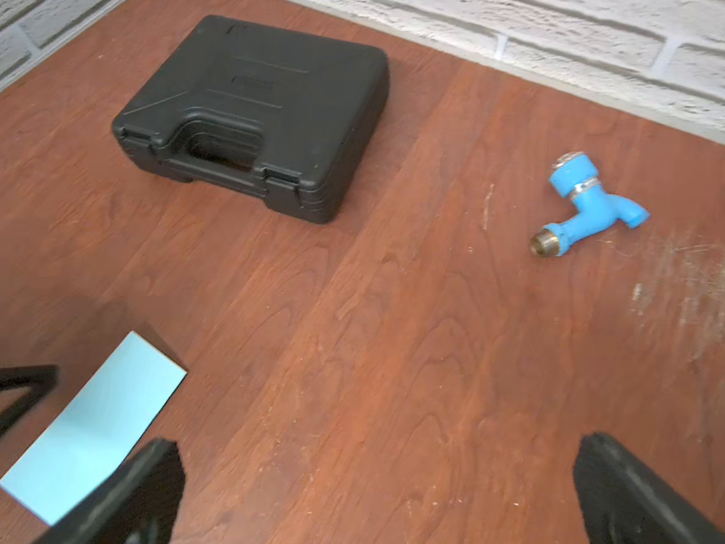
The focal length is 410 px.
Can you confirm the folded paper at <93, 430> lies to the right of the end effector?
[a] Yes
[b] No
b
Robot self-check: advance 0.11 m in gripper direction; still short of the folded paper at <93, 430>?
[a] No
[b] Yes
b
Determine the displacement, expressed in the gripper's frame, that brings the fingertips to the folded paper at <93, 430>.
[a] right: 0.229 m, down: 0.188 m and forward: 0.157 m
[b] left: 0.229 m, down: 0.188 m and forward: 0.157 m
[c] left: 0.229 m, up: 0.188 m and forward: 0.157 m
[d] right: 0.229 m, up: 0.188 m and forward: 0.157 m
b
